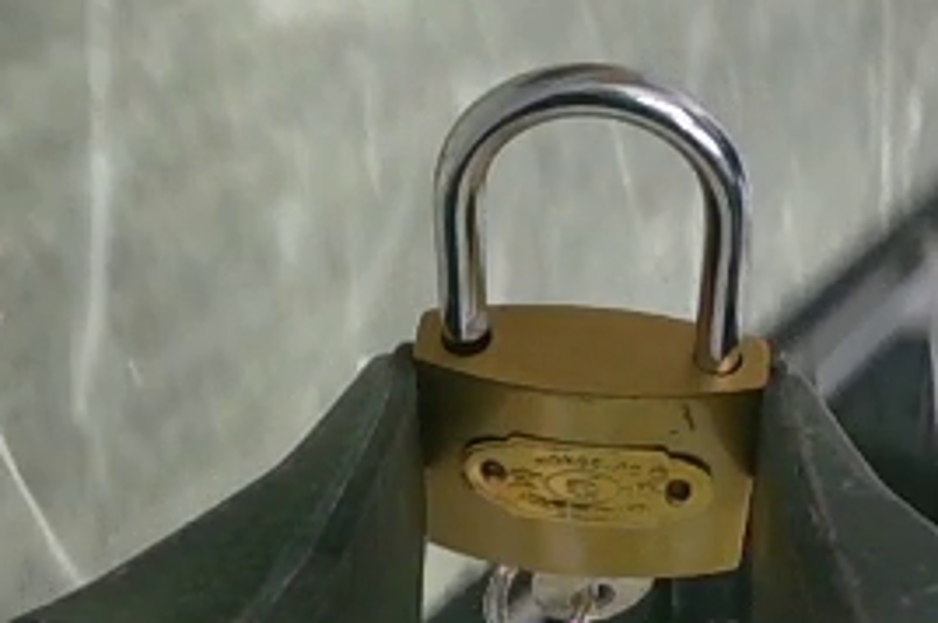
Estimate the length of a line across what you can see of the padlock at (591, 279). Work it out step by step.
Real size: about 5.3 cm
Endpoints: (591, 68), (591, 575)
Size in pixels = 575 - 68 = 507 px
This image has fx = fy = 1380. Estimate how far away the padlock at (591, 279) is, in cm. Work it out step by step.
Depth = focal length * real size / size in pixels = 1380 * 5.3 / 507 = 14.4 cm
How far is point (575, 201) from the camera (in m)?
0.420
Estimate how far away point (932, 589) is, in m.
0.087
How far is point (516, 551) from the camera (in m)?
0.145
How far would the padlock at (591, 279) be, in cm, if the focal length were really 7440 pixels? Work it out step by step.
Depth = focal length * real size / size in pixels = 7440 * 5.3 / 507 = 77.8 cm
